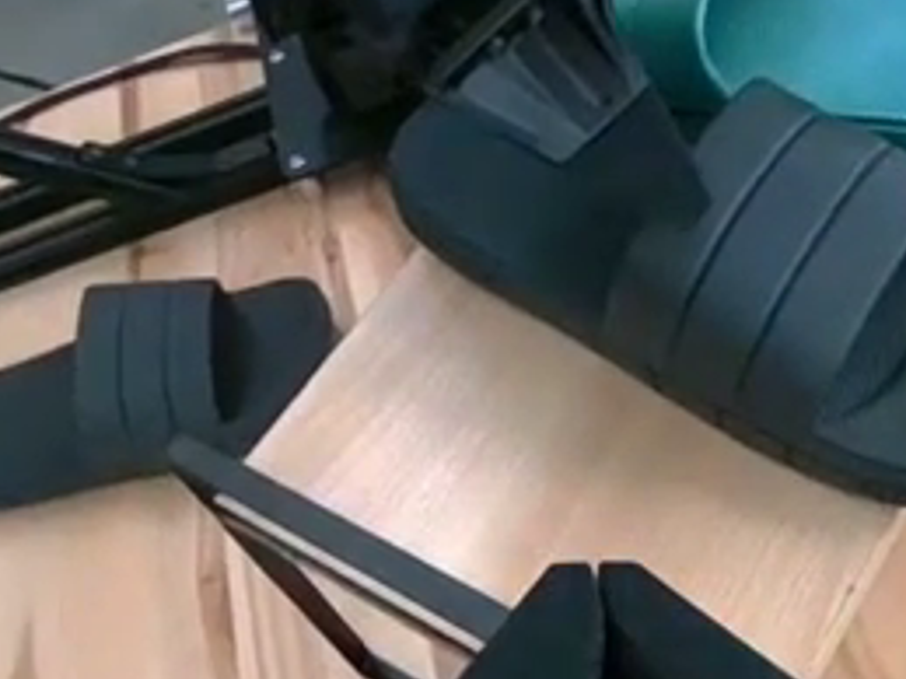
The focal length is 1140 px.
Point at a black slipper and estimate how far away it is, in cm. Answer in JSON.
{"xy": [778, 274], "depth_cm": 29.9}
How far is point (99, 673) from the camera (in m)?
0.53
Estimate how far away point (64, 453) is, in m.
0.56
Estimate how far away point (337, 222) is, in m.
0.66
